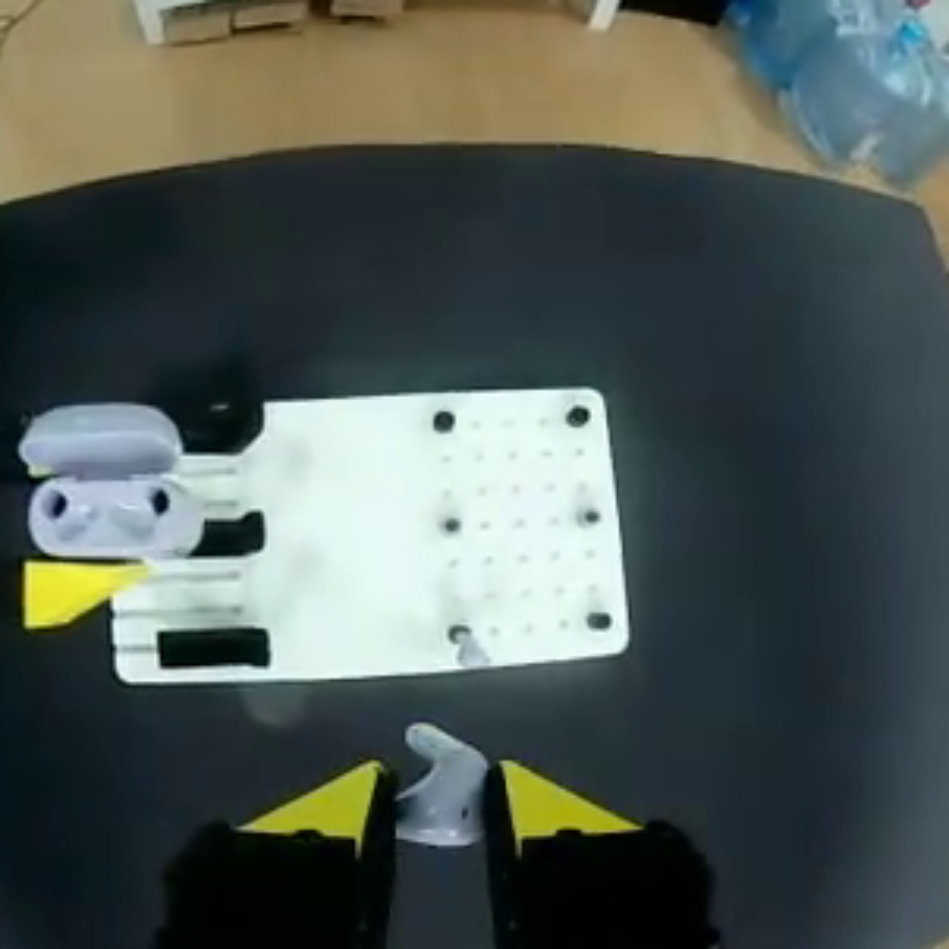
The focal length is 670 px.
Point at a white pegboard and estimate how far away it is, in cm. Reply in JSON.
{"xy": [438, 523], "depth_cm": 37.0}
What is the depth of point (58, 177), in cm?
113.2
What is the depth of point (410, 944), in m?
0.34
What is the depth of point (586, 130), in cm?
127.6
